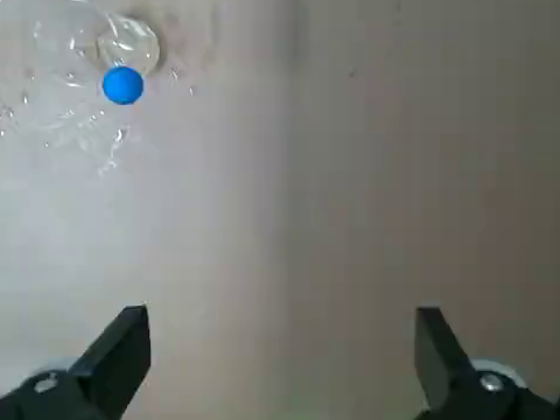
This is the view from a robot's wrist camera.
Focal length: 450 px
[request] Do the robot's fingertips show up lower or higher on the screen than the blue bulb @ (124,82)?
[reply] The robot's fingertips are lower in the image.
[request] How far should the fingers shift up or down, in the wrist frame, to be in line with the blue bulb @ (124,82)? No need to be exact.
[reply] In the gripper frame, the vertical correction needed to align with the blue bulb @ (124,82) is 9 centimeters up.
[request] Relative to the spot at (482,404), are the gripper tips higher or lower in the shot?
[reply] The gripper tips are higher in the shot.
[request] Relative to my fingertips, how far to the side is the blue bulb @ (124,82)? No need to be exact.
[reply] The lateral shift required before the jaws line up with the blue bulb @ (124,82) is 15 centimeters left.
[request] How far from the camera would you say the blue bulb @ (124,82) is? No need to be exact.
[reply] The blue bulb @ (124,82) appears at a camera distance of 39 centimeters.
